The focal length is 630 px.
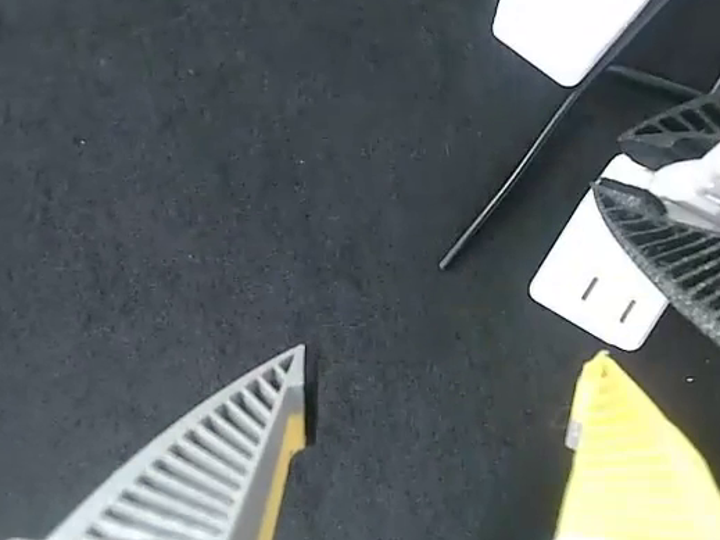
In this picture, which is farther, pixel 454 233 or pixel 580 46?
pixel 454 233

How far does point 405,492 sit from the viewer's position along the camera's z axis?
7.85 inches

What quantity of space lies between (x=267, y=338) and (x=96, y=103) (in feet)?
0.319

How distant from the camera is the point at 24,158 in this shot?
216mm

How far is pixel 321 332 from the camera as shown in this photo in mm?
201

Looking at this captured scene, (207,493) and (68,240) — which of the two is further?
(68,240)

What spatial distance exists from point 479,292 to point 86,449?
0.144 metres

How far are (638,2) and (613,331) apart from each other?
0.087 m

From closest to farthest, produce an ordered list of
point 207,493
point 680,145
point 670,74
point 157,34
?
point 207,493 < point 680,145 < point 670,74 < point 157,34

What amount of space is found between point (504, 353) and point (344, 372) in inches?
1.96

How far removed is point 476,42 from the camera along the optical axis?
0.188 meters

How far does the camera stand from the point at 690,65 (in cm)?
17.9

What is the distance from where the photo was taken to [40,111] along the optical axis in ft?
0.701

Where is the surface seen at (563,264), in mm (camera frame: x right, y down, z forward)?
(59, -2, 183)

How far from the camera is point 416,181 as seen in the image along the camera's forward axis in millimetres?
194

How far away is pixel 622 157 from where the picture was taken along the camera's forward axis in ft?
0.557

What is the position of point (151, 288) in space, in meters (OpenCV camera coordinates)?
(-0.070, 0.006, 0.210)

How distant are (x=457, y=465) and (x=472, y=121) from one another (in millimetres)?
105

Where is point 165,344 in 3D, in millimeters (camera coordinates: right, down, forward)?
(-65, 25, 210)

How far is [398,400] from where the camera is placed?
198 mm

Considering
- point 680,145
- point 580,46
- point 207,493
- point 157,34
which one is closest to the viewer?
point 207,493

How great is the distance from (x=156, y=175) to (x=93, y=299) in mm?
48

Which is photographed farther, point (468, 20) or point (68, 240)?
point (68, 240)
